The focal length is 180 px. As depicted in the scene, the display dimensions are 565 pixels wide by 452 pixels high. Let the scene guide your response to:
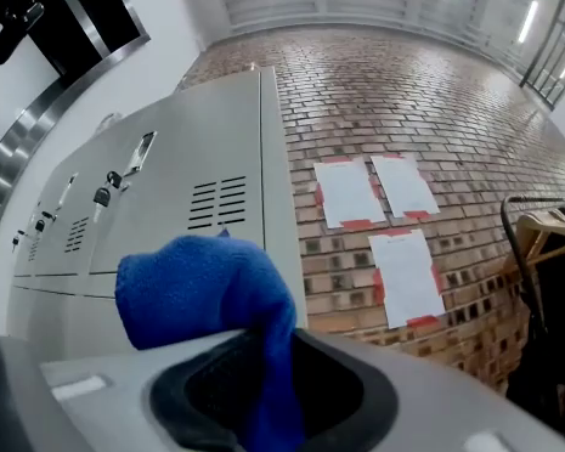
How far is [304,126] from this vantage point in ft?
2.904

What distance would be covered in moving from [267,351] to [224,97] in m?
0.405

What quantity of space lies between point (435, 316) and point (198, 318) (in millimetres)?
697

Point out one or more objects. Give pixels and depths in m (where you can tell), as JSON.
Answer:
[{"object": "brick wall", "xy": [434, 112]}, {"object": "cloth", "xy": [204, 288], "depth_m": 0.086}, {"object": "end door", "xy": [197, 190], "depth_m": 0.210}]

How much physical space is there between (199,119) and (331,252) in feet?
1.677

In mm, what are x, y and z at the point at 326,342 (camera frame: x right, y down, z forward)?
(22, 57, 80)

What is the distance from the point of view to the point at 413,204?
632 millimetres

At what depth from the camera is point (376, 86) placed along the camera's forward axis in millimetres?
1054

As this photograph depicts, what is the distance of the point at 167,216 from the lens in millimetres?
199

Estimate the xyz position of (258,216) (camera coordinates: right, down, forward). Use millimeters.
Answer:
(-24, -9, 182)

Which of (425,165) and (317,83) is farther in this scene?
(317,83)

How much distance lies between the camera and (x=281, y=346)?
0.306ft

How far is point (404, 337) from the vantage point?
1.457 ft

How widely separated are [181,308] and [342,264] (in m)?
0.551

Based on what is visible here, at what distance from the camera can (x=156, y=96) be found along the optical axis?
1182mm

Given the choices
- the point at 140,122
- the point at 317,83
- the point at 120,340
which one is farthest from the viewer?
the point at 317,83

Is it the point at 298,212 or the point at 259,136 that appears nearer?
the point at 259,136

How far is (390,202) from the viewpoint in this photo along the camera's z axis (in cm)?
64.6
